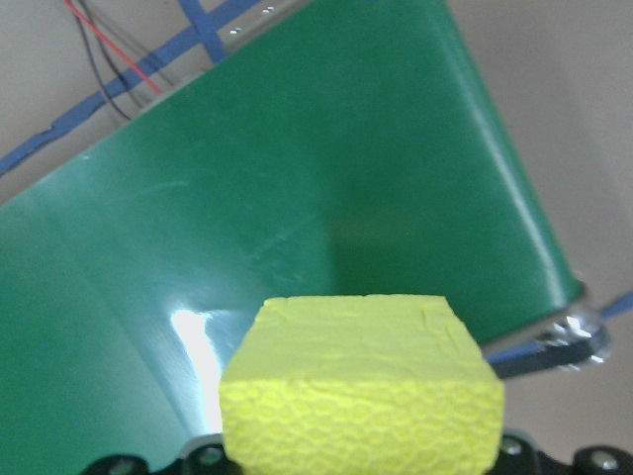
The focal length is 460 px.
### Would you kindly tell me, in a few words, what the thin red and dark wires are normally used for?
Carrying electricity or signals

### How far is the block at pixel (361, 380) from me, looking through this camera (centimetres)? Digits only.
10.3

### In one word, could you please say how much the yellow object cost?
Unknown

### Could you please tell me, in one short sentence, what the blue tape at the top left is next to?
The blue tape is next to the green conveyor-like surface.

